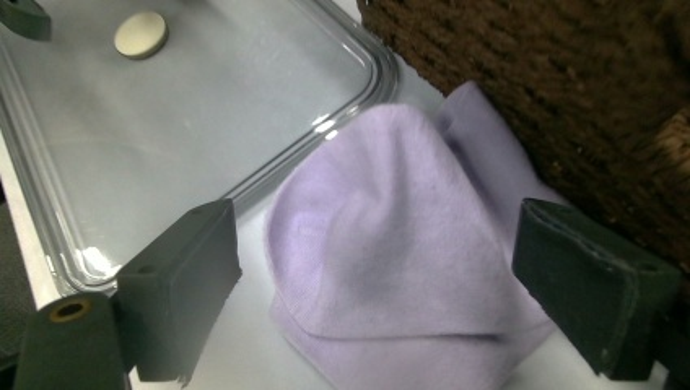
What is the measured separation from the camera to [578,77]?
4.02 inches

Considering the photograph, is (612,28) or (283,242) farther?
(283,242)

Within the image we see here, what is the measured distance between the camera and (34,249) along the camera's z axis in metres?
0.188

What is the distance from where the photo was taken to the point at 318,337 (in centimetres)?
14.5

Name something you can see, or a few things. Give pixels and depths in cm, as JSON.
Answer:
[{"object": "basket", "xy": [552, 90], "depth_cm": 11.5}]

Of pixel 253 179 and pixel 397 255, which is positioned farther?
pixel 253 179

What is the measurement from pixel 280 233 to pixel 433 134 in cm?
7.6

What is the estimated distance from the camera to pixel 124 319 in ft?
0.203

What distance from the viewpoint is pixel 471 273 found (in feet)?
0.429

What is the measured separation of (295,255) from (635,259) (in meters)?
0.117

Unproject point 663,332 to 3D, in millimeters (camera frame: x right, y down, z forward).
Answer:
(53, 23, 59)

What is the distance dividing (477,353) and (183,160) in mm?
168

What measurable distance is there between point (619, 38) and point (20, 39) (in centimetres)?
35.1

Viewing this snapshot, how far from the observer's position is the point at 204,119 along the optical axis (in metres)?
0.197

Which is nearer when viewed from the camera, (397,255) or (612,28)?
(612,28)

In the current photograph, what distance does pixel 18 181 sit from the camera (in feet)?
0.677

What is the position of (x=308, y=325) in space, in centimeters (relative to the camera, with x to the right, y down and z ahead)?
(-1.5, 5.4, 14.4)

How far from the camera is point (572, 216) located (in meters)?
0.081
